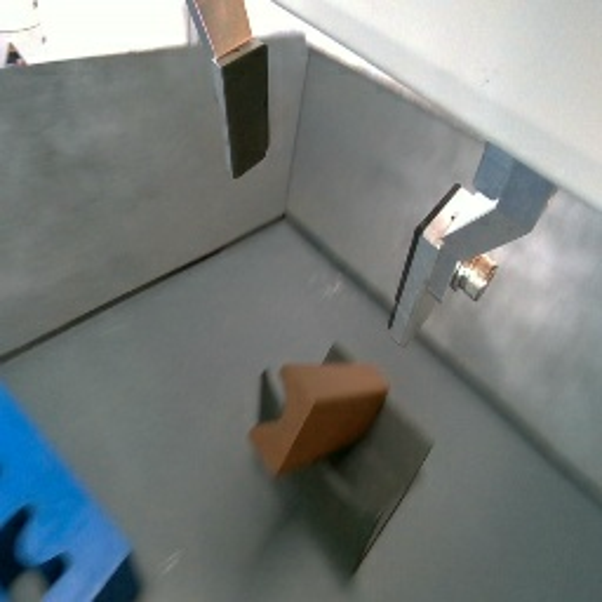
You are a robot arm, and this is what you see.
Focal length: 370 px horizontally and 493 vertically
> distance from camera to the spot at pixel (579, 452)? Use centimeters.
About 36.7 centimeters.
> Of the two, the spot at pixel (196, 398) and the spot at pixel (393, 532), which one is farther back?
That would be the spot at pixel (196, 398).
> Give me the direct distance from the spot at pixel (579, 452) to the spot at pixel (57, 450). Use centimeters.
That's roughly 49.7 centimeters.
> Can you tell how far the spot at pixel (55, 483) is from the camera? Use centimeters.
Around 25.4 centimeters.
